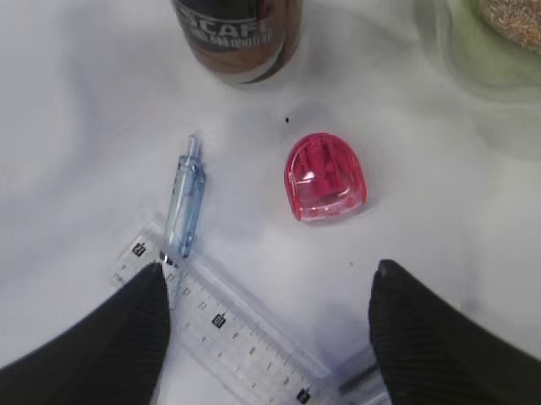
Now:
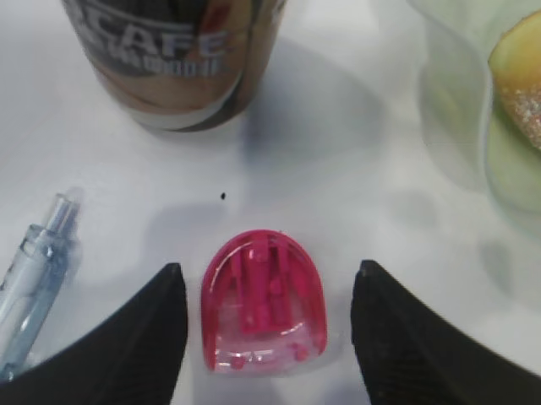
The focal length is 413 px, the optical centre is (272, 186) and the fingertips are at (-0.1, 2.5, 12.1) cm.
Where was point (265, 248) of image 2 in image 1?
[318, 145]
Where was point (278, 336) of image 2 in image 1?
[336, 196]
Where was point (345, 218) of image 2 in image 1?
[370, 117]
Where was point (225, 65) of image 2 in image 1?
[274, 34]
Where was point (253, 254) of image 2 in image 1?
[312, 149]
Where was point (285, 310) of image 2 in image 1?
[338, 180]
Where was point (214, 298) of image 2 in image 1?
[294, 178]
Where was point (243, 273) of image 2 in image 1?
[308, 162]
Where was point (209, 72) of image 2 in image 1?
[266, 40]
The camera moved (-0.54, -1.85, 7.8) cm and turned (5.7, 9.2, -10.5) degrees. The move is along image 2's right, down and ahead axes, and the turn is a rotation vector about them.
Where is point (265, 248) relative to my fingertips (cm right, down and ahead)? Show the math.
Match in image 1: (318, 145)
Lens distortion: small
Without the rotation = (318, 145) rotated by (-5.7, -9.2, 10.5) degrees = (255, 189)
Shift in y = 189 − 248 = -59 px
Pixels from centre = 189 − 186 = 3 px
Depth = (focal length × move down − pixels from centre × move ahead) / shift = (413 × (-1.85) − 3 × 7.8) / (-59) = (-764.05 − 23.4) / (-59) = -787.45 / (-59) = 13.3 cm
Right of the camera = (x − centre x) × depth / focal length = (265 − 272) × 13.3 / 413 = -0.2 cm
Down from the camera = (y − centre y) × depth / focal length = (248 − 186) × 13.3 / 413 = 2.0 cm
From the fingertips = (right, down, depth) − fingertips = (-0.2, 2.0, 13.3) − (-0.1, 2.5, 12.1) = (-0.1, -0.5, 1.2) cm
Would closing now pinch that exact spot? maybe
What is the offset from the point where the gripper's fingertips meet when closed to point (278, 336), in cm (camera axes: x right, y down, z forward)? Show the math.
Match in image 1: (336, 196)
Lens distortion: small
Without the rotation = (336, 196) rotated by (-5.7, -9.2, 10.5) degrees = (263, 242)
Shift in y = 242 − 336 = -94 px
Pixels from centre = 242 − 186 = 56 px
Depth = (focal length × move down − pixels from centre × move ahead) / shift = (413 × (-1.85) − 56 × 7.8) / (-94) = (-764.05 − 436.8) / (-94) = -1200.85 / (-94) = 12.8 cm
Right of the camera = (x − centre x) × depth / focal length = (278 − 272) × 12.8 / 413 = 0.2 cm
Down from the camera = (y − centre y) × depth / focal length = (336 − 186) × 12.8 / 413 = 4.6 cm
From the fingertips = (right, down, depth) − fingertips = (0.2, 4.6, 12.8) − (-0.1, 2.5, 12.1) = (0.3, 2.1, 0.7) cm
Would closing now pinch that exact spot? no
